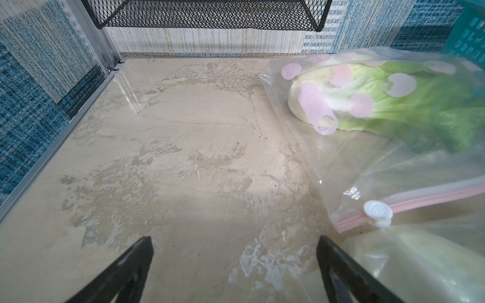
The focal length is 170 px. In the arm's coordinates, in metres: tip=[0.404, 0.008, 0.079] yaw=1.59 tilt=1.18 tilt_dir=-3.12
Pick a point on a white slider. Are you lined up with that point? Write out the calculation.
White slider: at (378, 210)
Where the gripper would land if lowered vertically: (234, 261)
Offset right in the image: about 0.103 m
Offset up in the image: about 0.023 m
Image right, in the arm's axes = (cos(yaw), sin(yaw)) = (cos(1.59), sin(1.59)) = (-0.019, 1.000)
Image up, in the arm's axes = (-sin(yaw), cos(yaw)) = (-1.000, -0.019)
Move = offset right * image right + offset up * image up = 0.103 * (-0.019, 1.000) + 0.023 * (-1.000, -0.019) = (-0.025, 0.103) m
Goal = tip + move = (0.404, 0.008) + (-0.025, 0.103) = (0.379, 0.111) m
Distance to move = sqrt((-0.025)^2 + 0.103^2) = 0.106 m
Lined up (within 0.02 m)? 0.106 >= 0.02, so no
